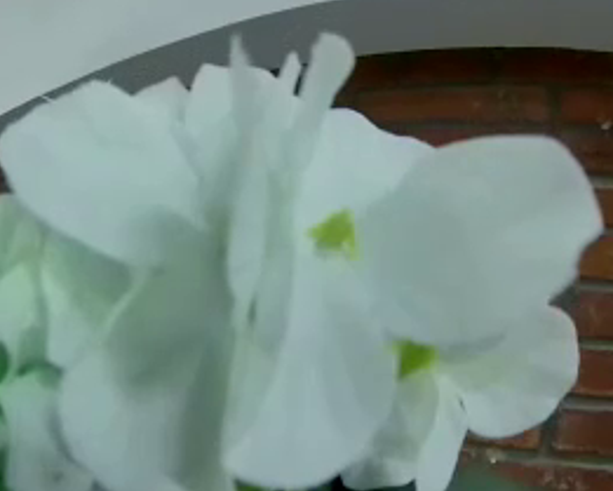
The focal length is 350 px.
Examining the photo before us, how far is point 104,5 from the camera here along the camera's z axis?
0.498 meters

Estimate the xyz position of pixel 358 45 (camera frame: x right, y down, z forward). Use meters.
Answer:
(0.068, -0.238, 0.400)

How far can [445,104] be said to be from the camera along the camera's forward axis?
0.421m

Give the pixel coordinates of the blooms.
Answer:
[219, 297]

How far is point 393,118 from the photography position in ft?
1.437

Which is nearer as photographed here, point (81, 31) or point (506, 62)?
point (506, 62)

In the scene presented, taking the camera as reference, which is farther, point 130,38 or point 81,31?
point 81,31

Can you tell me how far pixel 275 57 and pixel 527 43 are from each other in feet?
0.983

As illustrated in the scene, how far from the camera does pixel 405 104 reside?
436mm

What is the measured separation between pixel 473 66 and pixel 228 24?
1.000 ft

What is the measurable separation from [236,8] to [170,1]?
0.139 meters

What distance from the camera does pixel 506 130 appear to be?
1.292 feet

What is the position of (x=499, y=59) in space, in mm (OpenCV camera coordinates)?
(248, -229, 406)

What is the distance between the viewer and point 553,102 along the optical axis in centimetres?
38.0

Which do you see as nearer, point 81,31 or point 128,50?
point 128,50

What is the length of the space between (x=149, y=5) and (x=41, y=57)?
1.017 ft

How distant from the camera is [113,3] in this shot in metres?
0.489

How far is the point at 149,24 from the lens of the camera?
43.4 cm
